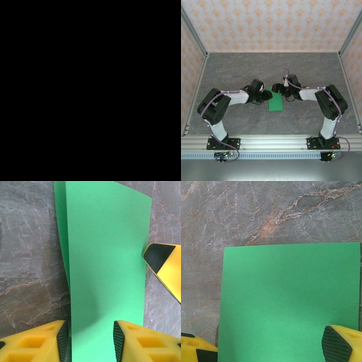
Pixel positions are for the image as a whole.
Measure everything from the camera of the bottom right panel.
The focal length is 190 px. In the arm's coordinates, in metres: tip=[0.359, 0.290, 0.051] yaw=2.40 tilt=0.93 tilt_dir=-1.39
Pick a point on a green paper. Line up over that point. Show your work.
Green paper: at (292, 302)
Spot straight below the gripper: (285, 322)
Gap right in the picture ≈ 0.005 m
Gap up in the picture ≈ 0.013 m
Picture right, in the arm's axes = (cos(yaw), sin(yaw)) = (cos(2.40), sin(2.40)) = (-0.737, 0.675)
Picture up, in the arm's axes = (-sin(yaw), cos(yaw)) = (-0.675, -0.737)
Move = gap right · picture right + gap up · picture up = 0.005 · (-0.737, 0.675) + 0.013 · (-0.675, -0.737) = (-0.012, -0.006) m
Target = tip + move = (0.359, 0.290) + (-0.012, -0.006) = (0.347, 0.284) m
Distance to move = √((-0.012)² + (-0.006)²) = 0.013 m
Lined up to begin with (within 0.02 m)? 0.013 < 0.02, so yes
